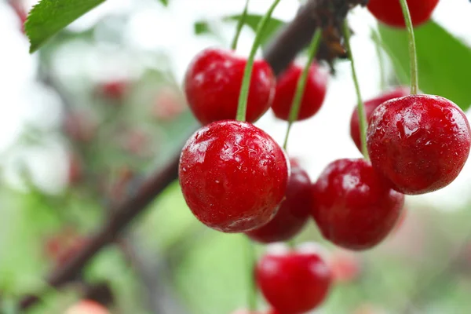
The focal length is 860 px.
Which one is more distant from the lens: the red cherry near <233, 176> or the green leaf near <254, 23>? The green leaf
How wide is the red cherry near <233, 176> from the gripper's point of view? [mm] 20 mm
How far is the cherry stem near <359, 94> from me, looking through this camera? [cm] 18.2 cm
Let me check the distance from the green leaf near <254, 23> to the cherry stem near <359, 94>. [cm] 6.5 cm
